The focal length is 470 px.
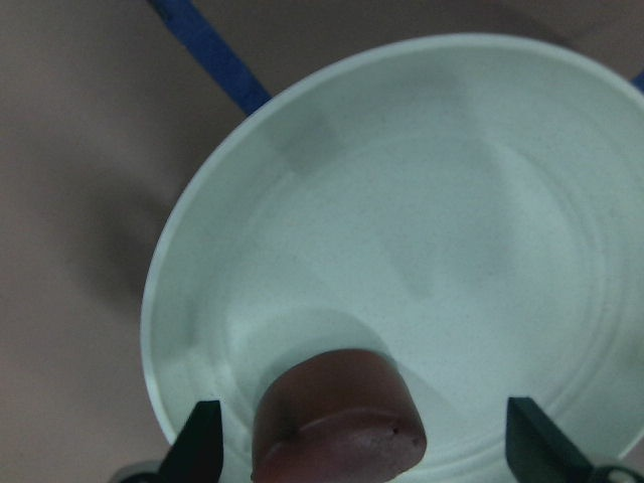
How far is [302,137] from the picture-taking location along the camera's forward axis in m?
0.14

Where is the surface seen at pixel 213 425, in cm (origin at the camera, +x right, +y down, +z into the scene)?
(-3.3, 5.4, 13.7)

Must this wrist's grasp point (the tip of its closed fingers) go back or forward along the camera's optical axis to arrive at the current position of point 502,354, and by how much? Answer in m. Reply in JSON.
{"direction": "forward", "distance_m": 0.030}

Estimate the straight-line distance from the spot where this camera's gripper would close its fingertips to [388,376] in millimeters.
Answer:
17

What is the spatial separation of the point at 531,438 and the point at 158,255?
116mm

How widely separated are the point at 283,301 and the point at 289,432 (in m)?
0.04

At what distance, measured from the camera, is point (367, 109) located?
144 millimetres

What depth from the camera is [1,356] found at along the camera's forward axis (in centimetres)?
16.7

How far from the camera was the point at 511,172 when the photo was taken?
0.16 meters

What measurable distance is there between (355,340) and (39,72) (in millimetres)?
138

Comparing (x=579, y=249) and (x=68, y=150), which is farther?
(x=579, y=249)

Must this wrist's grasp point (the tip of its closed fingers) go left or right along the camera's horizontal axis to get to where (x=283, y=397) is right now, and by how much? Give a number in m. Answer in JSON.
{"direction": "left", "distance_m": 0.027}

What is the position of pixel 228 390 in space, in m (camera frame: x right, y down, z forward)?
(-0.037, 0.057, 0.175)

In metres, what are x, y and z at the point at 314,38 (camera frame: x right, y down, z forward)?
(-0.004, -0.063, 0.145)

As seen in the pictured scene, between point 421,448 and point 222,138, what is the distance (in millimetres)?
122

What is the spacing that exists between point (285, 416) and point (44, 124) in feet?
0.40

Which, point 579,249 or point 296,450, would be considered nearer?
point 296,450

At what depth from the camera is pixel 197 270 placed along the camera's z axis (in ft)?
0.50

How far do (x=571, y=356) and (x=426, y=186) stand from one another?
10.0 centimetres

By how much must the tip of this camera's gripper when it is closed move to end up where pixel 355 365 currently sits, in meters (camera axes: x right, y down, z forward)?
(-0.001, -0.013, 0.007)

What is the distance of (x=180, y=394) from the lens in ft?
0.52

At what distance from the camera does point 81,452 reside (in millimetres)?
185

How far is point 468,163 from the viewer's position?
0.16m

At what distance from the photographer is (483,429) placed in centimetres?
20.2
